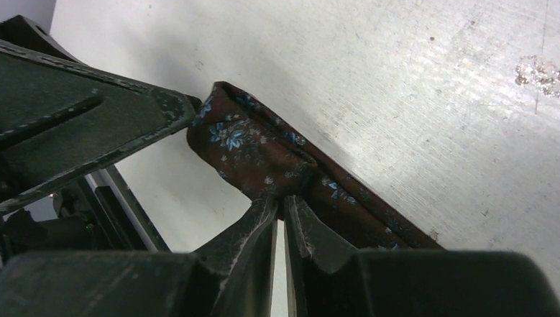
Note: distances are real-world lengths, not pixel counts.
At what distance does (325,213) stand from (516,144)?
85 millimetres

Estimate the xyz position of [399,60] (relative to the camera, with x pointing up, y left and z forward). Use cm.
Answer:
(4.6, -5.6, 14.4)

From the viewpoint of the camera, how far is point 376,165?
0.497 feet

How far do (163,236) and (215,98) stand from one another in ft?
0.47

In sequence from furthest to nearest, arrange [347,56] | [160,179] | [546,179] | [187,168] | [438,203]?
[160,179], [187,168], [347,56], [438,203], [546,179]

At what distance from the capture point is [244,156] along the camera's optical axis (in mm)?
155

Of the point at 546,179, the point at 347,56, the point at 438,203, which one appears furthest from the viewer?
the point at 347,56

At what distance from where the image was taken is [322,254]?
7.6 cm

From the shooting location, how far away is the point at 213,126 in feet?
0.55

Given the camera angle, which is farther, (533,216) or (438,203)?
(438,203)

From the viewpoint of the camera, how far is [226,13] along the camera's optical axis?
0.21 m

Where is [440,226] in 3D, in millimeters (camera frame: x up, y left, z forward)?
(-30, -71, 135)

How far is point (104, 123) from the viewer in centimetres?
12.7

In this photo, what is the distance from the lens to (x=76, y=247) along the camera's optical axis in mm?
286

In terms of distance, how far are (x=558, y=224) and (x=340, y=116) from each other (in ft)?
0.32

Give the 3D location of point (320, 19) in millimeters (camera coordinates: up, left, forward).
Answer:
(75, -22, 169)

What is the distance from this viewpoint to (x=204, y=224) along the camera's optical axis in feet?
0.75

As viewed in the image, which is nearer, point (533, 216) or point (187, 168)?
point (533, 216)

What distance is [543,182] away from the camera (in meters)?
0.11

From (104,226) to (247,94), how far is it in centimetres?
21.6

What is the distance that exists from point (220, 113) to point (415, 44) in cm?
10.1

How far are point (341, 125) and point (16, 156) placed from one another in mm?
141

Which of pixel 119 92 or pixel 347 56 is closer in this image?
pixel 119 92
